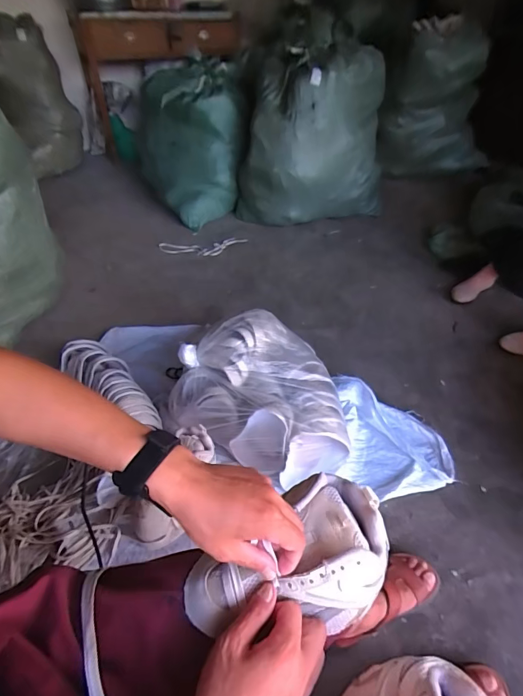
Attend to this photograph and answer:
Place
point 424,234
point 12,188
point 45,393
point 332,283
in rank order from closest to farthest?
1. point 45,393
2. point 12,188
3. point 332,283
4. point 424,234

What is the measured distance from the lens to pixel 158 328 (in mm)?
1313

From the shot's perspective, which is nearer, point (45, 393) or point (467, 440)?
point (45, 393)

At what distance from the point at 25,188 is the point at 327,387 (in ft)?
3.31

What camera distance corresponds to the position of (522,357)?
4.126ft

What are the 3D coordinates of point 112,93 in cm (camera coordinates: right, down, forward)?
(-70.2, -119.6, 181.3)

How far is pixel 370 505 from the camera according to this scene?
0.41 meters

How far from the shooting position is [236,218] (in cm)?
183.0

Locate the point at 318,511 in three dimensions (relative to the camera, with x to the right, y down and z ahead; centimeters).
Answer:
(6.0, 17.5, 41.4)

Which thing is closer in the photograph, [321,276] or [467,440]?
[467,440]

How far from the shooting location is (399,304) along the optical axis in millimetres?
1430

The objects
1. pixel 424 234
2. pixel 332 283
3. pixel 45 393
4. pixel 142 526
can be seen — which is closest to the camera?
pixel 45 393

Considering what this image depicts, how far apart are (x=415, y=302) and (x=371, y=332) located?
0.770ft

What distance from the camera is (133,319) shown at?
147.3cm

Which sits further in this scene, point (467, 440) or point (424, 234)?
point (424, 234)

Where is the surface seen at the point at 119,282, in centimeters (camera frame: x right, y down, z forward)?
(-56.2, -26.0, 153.2)

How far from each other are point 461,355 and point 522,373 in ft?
0.60

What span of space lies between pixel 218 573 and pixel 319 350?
982mm

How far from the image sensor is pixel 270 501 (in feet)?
1.14

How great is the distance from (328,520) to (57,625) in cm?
28.0

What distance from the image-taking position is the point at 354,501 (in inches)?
16.69

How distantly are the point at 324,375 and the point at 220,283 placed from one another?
0.67 metres

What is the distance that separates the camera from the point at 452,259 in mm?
1578
